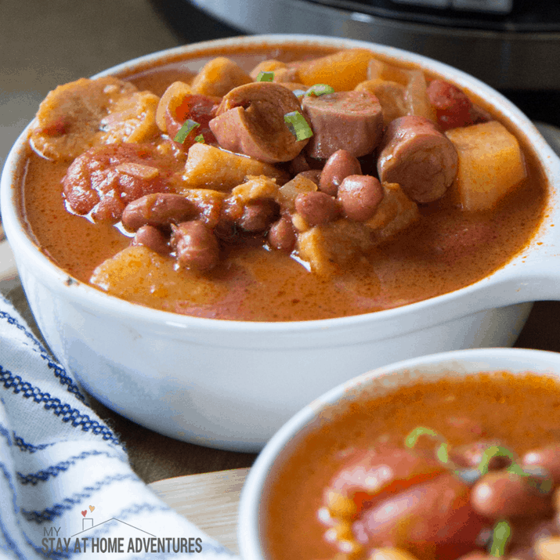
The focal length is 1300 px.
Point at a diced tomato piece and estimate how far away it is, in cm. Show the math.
Pixel: (382, 474)
Edges: (326, 491), (440, 463)
Size in the image = √((440 − 326)² + (491 − 463)²) = 117 px
Actual size ≈ 2.1 cm
Depth = focal length × actual size / size in the image = 1300 × 2.1 / 117 = 23.3 cm
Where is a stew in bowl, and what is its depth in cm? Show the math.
Pixel: (279, 186)
Edges: (24, 182), (549, 193)
Size in the image = √((549 − 24)² + (193 − 182)²) = 525 px
Actual size ≈ 12.8 cm
Depth = focal length × actual size / size in the image = 1300 × 12.8 / 525 = 31.7 cm
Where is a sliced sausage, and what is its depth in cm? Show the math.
Pixel: (258, 122)
Edges: (219, 106), (305, 143)
Size in the image = √((305 − 219)² + (143 − 106)²) = 94 px
Actual size ≈ 2.3 cm
Depth = focal length × actual size / size in the image = 1300 × 2.3 / 94 = 31.8 cm
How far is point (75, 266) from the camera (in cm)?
30.1
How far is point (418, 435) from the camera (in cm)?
23.6
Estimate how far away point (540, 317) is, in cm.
34.7
